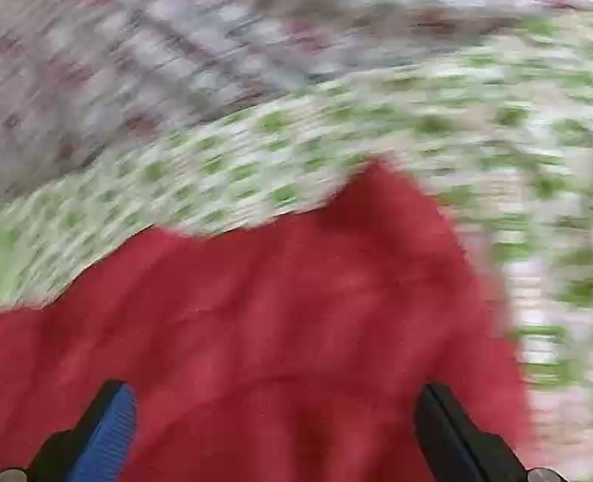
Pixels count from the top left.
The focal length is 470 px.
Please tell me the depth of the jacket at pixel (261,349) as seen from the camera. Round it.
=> 21 centimetres
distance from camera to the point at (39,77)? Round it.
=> 50 centimetres
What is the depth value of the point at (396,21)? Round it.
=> 46 centimetres
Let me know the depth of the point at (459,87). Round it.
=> 43 centimetres
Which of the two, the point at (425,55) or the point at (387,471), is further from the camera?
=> the point at (425,55)
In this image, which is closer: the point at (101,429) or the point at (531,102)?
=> the point at (101,429)
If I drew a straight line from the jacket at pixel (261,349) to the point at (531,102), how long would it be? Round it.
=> 34 centimetres
